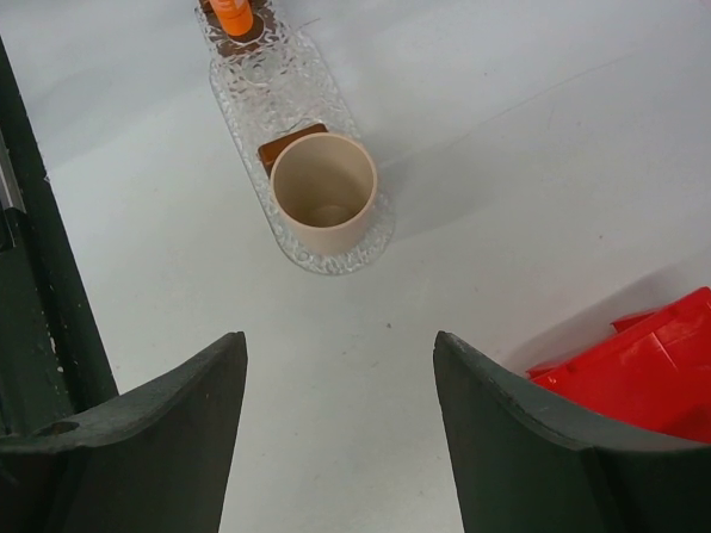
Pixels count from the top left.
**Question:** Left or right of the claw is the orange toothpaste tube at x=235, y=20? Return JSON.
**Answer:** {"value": "left"}

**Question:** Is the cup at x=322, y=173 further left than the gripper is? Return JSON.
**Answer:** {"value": true}

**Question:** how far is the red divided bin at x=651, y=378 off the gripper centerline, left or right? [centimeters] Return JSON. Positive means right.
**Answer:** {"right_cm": 27.2}

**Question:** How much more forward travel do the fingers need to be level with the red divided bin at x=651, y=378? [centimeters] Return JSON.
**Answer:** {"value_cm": 11.3}

